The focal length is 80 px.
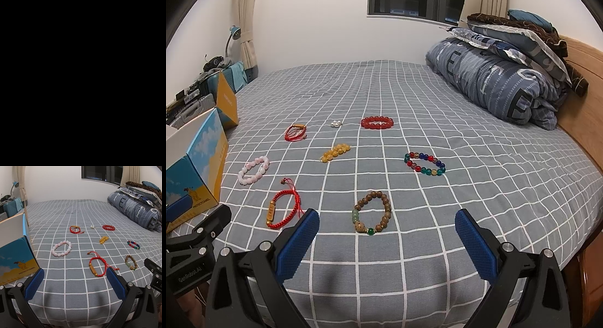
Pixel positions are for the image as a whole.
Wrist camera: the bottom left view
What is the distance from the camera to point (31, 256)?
14.8cm

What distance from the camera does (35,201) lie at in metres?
0.983

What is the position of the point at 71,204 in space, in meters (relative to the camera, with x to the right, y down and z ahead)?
(-0.118, -0.574, 0.925)

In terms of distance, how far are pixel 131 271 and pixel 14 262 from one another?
0.322 m

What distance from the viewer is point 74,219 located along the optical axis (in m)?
0.517

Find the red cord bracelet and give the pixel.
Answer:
(97, 265)

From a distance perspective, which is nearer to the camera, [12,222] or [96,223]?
[12,222]

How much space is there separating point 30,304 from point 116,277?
0.620 feet

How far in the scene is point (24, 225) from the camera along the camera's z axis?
0.483 feet

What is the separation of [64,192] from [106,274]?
4.270 ft

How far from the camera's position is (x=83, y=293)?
0.149m

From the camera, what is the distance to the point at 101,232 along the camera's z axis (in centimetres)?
37.5

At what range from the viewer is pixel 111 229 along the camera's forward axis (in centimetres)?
40.6

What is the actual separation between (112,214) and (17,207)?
1337mm

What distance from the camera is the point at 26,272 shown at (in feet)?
0.525

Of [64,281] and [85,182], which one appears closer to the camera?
[64,281]

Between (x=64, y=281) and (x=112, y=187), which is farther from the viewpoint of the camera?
(x=112, y=187)

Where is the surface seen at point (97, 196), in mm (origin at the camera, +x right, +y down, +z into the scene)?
(289, -842, 1078)
